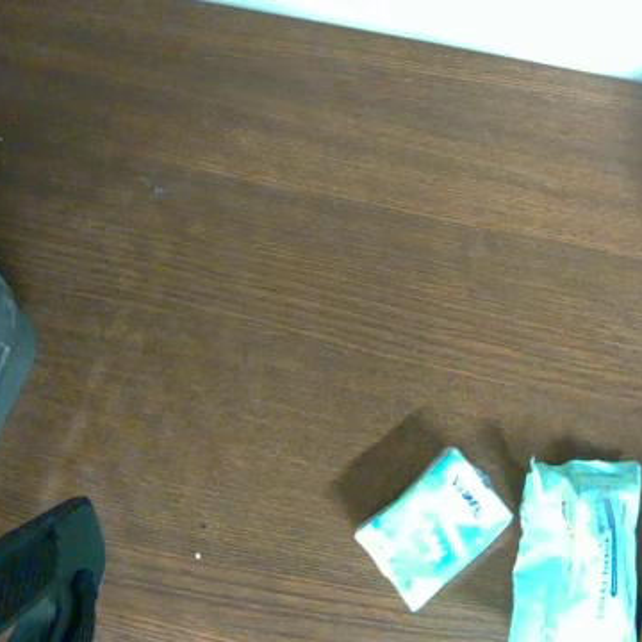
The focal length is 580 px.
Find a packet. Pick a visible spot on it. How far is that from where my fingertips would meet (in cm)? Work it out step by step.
Where the fingertips would meet: pixel (385, 527), depth ≈ 9.5 cm
Packet: pixel (575, 569), depth ≈ 30.2 cm
Forward = object depth - fingertip depth = 30.2 - 9.5 = 20.7 cm
Right of the fingertips ≈ 9.7 cm
Down from the fingertips ≈ 9.6 cm
Distance = √(forward² + right² + down²) = √(20.7² + 9.7² + 9.6²) = 24.8 cm
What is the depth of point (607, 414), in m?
0.369
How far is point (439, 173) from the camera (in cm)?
41.7
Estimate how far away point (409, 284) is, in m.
0.391
